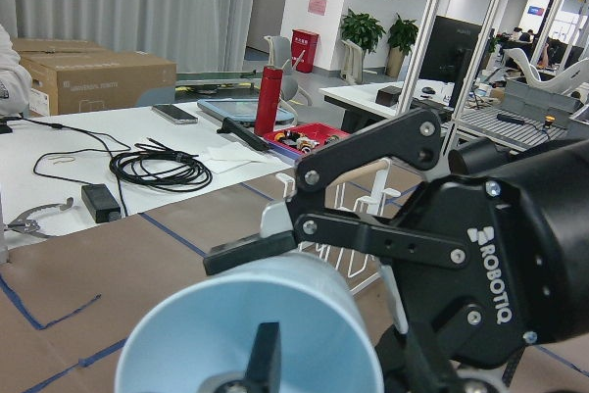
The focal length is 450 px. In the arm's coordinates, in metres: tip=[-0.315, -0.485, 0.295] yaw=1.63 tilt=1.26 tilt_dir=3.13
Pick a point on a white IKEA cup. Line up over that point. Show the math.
White IKEA cup: at (194, 338)
Going straight down, the gripper lands at: (351, 346)
Error right in the image ≈ -0.059 m
Error up in the image ≈ 0.032 m
Image right, in the arm's axes = (cos(yaw), sin(yaw)) = (cos(1.63), sin(1.63)) = (-0.059, 0.998)
Image up, in the arm's axes = (-sin(yaw), cos(yaw)) = (-0.998, -0.059)
Move = error right × image right + error up × image up = -0.059 × (-0.059, 0.998) + 0.032 × (-0.998, -0.059) = (-0.028, -0.061) m
Target = tip + move = (-0.315, -0.485) + (-0.028, -0.061) = (-0.343, -0.546) m
Length of the move = √((-0.028)² + (-0.061)²) = 0.067 m
Already lined up (within 0.02 m)? 0.067 ≥ 0.02, so no
